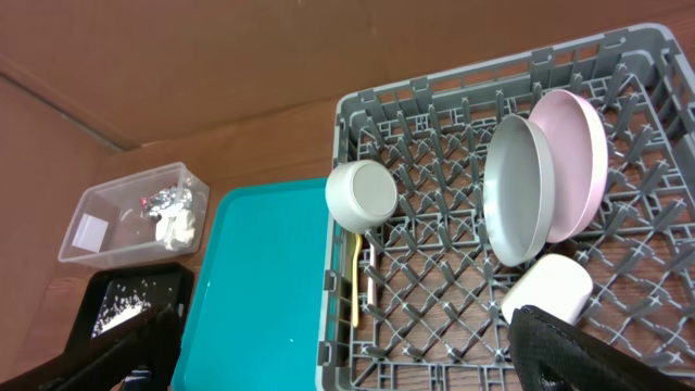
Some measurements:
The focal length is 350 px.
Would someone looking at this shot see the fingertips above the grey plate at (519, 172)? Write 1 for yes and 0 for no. 0
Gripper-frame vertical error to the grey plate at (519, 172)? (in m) 0.090 m down
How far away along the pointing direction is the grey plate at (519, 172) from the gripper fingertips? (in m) 0.349 m
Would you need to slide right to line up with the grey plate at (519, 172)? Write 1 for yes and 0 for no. 1
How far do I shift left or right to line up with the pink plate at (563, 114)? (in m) 0.262 m right
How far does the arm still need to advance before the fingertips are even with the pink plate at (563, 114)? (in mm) 355 mm
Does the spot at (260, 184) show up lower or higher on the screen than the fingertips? higher
